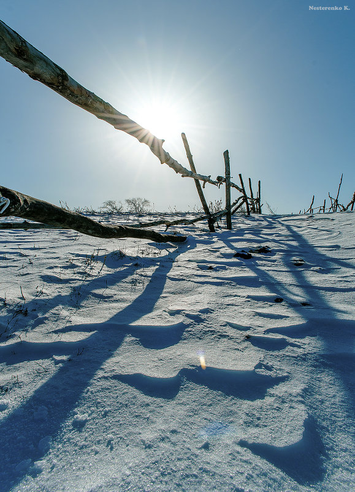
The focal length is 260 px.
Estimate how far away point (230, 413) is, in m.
0.728
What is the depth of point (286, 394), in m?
0.761
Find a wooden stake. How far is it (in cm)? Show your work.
Location: (197, 183)
Endpoints: (181, 133), (213, 231)
Size in the image = √((213 − 181)² + (231 − 133)²) = 103 px
True size ≈ 125.0 cm
Distance from the camera = focal length × true size / size in the image = 260 × 125.0 / 103 = 315.5 cm
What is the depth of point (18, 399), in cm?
75.7
